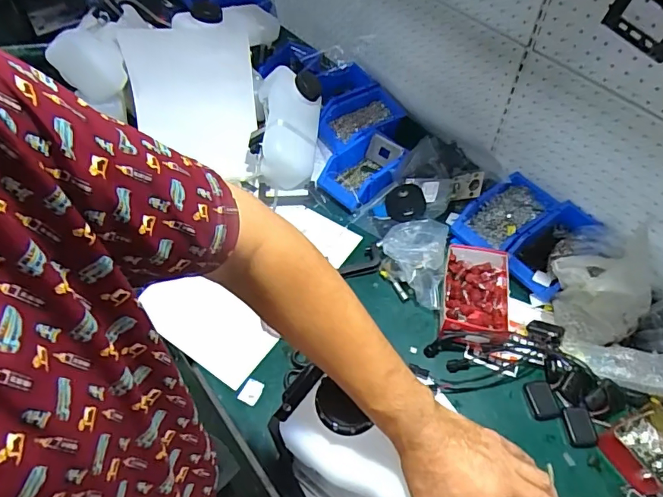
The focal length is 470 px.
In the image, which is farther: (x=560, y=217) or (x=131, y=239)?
(x=560, y=217)

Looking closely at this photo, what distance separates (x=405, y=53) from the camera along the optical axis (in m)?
1.074

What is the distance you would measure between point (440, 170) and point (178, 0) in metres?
0.924

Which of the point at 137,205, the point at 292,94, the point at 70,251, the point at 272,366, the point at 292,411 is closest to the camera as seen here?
the point at 70,251

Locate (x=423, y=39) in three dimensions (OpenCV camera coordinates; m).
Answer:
(0.200, -0.456, 1.014)

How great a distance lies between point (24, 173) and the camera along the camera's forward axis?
0.209 metres

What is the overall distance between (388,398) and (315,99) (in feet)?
2.560

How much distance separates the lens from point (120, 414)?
27.9 cm

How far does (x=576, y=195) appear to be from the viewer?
91.5cm

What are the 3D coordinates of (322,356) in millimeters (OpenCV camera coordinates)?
(-8, 96, 413)

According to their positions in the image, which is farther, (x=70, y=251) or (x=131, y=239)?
(x=131, y=239)

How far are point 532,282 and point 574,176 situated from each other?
0.738 feet

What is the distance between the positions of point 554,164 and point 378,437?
707mm

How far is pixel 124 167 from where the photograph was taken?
0.887 ft

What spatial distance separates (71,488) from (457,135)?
39.37 inches

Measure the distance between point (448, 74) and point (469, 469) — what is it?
0.839 meters

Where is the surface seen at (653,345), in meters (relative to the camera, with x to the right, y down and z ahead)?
(0.528, 0.160, 0.764)

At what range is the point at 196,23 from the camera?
0.968 m

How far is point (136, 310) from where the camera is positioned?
28.8 cm

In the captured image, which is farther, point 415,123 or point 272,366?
point 415,123

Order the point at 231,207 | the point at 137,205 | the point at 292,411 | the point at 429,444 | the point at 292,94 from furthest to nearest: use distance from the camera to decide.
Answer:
the point at 292,94 > the point at 292,411 > the point at 429,444 > the point at 231,207 > the point at 137,205

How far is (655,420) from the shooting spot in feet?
2.418

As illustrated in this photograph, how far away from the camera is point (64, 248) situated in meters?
0.240
